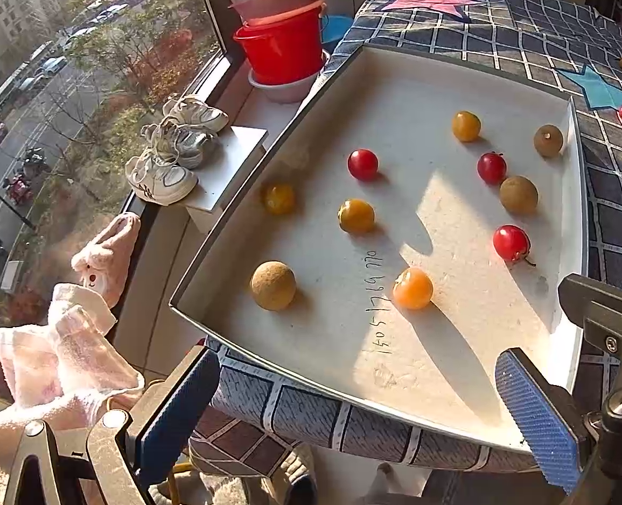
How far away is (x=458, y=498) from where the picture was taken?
0.19 metres

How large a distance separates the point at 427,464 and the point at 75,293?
340mm

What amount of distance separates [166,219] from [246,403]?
0.82 metres

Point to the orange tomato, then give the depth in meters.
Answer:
(413, 287), 0.165 meters

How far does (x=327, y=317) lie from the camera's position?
185mm

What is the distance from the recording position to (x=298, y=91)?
3.795 ft

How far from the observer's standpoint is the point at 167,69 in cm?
98.1

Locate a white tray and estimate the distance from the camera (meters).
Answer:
(575,186), 0.172 meters

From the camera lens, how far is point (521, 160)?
0.22m

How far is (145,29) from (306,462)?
4.252 feet

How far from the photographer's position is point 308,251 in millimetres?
209

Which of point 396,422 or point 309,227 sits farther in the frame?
point 309,227

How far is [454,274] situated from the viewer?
7.18 inches

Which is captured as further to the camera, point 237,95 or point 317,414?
point 237,95

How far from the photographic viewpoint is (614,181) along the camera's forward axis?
191 mm

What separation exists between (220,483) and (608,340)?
466 mm

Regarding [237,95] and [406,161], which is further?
[237,95]

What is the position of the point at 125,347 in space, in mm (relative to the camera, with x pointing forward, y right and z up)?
(747, -492, -243)

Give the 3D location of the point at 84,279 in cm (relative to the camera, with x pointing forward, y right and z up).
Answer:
(66.4, -55.1, -6.4)
